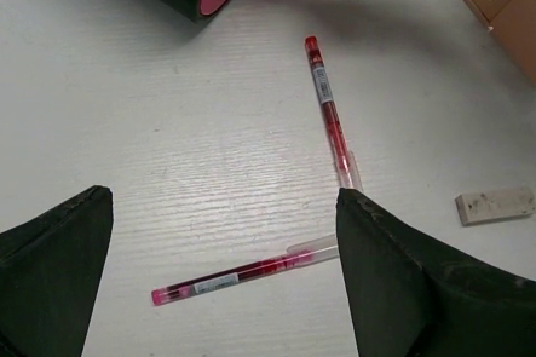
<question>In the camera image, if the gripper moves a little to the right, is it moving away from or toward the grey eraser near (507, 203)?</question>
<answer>toward</answer>
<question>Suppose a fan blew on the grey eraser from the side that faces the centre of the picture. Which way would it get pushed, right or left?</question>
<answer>right</answer>
